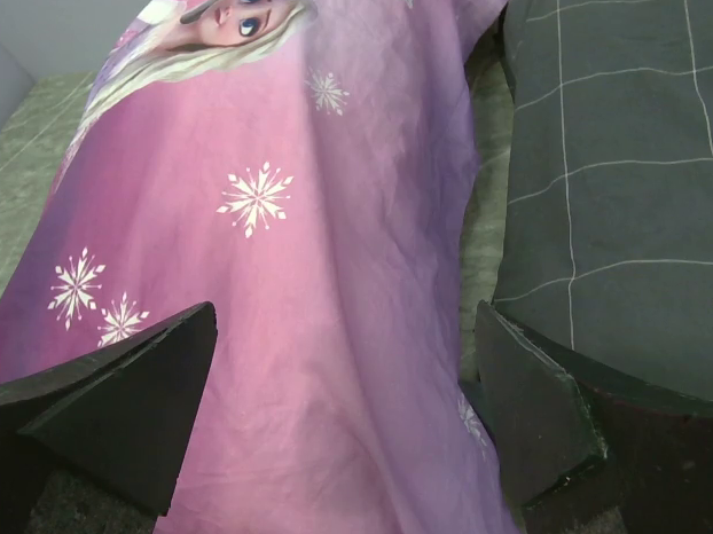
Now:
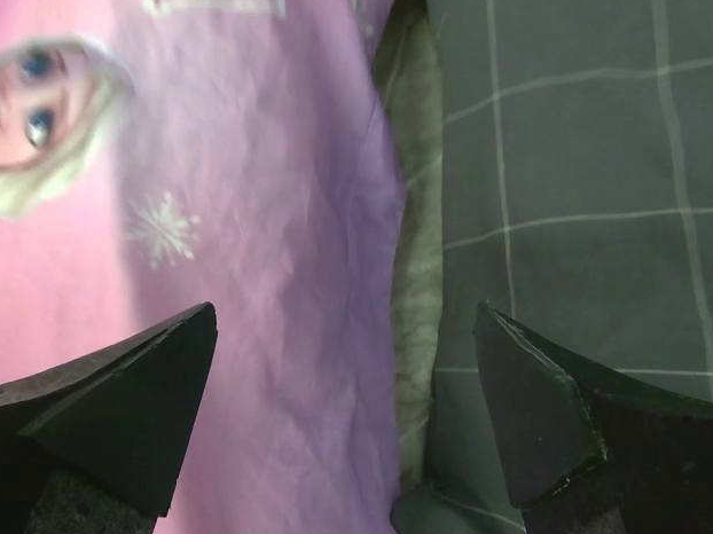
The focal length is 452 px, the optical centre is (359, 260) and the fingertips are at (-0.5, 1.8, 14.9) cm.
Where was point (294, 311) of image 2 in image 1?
[403, 178]
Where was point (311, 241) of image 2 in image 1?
[416, 145]
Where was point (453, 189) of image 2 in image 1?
[520, 158]
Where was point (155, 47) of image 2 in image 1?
out of view
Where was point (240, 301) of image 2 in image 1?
[369, 153]
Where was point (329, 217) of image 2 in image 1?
[427, 144]
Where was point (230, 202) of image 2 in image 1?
[370, 93]
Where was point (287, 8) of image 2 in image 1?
[413, 4]
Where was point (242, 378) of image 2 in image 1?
[366, 199]
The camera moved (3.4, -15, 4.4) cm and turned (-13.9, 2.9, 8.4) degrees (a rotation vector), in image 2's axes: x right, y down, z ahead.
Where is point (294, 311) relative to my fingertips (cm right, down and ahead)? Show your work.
Same point in image 1: (403, 178)
Lens distortion: small
Corrected for the turn = (403, 178) rotated by (13.9, -2.9, -8.4) degrees = (361, 53)
Parallax in y = 53 − 311 = -258 px
Pixels from centre = 53 − 260 = -207 px
Depth = (focal length × move down − pixels from centre × move ahead) / parallax = (452 × (-15) − (-207) × 4.4) / (-258) = (-6780 − (-910.8)) / (-258) = -5869.2 / (-258) = 22.7 cm
Right of the camera = (x − centre x) × depth / focal length = (294 − 359) × 22.7 / 452 = -3.3 cm
Down from the camera = (y − centre y) × depth / focal length = (311 − 260) × 22.7 / 452 = 2.6 cm
From the fingertips = (right, down, depth) − fingertips = (-3.3, 2.6, 22.7) − (-0.5, 1.8, 14.9) = (-2.8, 0.8, 7.8) cm
Between the fingers? no
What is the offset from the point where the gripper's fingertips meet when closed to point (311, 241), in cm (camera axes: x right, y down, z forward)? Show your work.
Same point in image 1: (416, 145)
Lens distortion: small
Corrected for the turn = (416, 145) rotated by (13.9, -2.9, -8.4) degrees = (370, 13)
Parallax in y = 13 − 241 = -228 px
Pixels from centre = 13 − 260 = -247 px
Depth = (focal length × move down − pixels from centre × move ahead) / parallax = (452 × (-15) − (-247) × 4.4) / (-228) = (-6780 − (-1086.8)) / (-228) = -5693.2 / (-228) = 25.0 cm
Right of the camera = (x − centre x) × depth / focal length = (311 − 359) × 25.0 / 452 = -2.7 cm
Down from the camera = (y − centre y) × depth / focal length = (241 − 260) × 25.0 / 452 = -1.1 cm
From the fingertips = (right, down, depth) − fingertips = (-2.7, -1.1, 25.0) − (-0.5, 1.8, 14.9) = (-2.2, -2.9, 10.1) cm
Between the fingers? no
